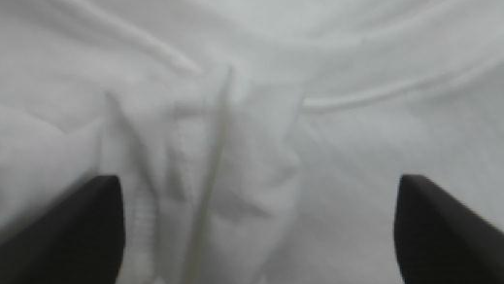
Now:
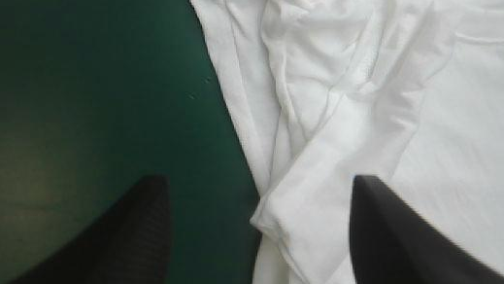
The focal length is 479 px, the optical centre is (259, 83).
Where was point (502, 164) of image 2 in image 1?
out of view
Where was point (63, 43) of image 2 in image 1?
out of view
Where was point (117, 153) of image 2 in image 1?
out of view
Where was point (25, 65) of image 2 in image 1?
out of view
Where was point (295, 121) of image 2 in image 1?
out of view
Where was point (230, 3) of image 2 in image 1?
out of view
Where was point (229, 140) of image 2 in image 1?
out of view
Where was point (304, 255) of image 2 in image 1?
out of view
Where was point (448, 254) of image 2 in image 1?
on the gripper
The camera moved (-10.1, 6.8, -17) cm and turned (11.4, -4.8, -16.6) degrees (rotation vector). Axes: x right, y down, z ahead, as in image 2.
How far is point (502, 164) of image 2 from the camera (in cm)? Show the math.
Same point in image 1: out of view, so can't triangulate
Estimated depth ≈ 30.1 cm
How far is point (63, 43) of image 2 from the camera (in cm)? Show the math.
Same point in image 1: out of view, so can't triangulate
Estimated depth ≈ 29.0 cm
